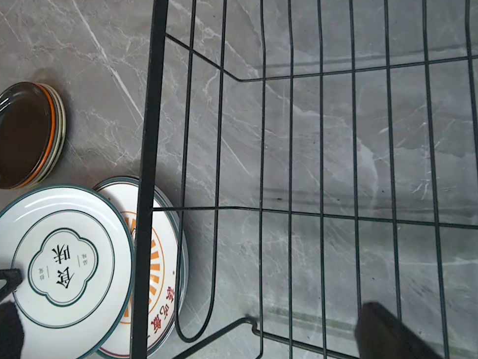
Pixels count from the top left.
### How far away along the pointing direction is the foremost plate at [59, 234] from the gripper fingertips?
23.6 centimetres

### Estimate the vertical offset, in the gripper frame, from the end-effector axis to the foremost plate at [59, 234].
down by 19.0 centimetres

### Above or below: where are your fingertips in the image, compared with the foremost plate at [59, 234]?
below

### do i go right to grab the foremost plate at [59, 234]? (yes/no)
no

